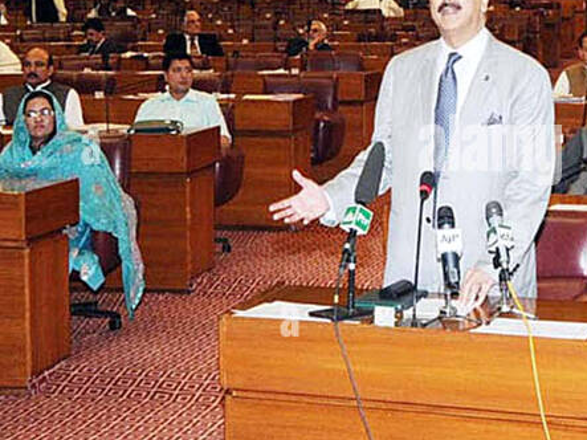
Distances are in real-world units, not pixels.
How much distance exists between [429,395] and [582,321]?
42 cm

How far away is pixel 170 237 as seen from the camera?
7.99 metres

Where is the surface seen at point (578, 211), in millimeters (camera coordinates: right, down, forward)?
(895, -27, 5157)

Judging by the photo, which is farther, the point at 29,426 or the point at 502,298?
the point at 29,426

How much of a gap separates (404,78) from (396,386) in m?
0.81

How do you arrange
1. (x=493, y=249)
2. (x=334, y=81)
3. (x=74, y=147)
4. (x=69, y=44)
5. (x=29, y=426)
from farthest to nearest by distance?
(x=69, y=44) > (x=334, y=81) > (x=74, y=147) > (x=29, y=426) > (x=493, y=249)

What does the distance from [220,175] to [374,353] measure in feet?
17.1

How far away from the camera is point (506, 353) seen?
3391 mm

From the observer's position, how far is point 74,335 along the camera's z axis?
23.3ft

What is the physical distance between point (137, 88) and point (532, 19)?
257 inches

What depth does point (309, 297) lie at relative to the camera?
155 inches

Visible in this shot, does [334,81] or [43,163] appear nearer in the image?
[43,163]

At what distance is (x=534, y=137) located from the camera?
3.80 metres

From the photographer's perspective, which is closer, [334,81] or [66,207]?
[66,207]

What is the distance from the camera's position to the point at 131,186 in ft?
26.3

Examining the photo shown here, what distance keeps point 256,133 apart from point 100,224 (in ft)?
8.69

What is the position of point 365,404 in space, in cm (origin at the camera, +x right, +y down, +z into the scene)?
(15, 39, 354)

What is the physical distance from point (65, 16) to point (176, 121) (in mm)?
10271

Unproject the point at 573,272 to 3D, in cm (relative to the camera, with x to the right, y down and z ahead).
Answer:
(85, 16, 501)

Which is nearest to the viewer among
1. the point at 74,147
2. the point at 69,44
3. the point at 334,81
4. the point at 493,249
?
the point at 493,249

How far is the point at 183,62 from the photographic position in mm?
8948

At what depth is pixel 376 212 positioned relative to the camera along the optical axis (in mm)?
8705

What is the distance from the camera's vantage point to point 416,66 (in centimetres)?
391
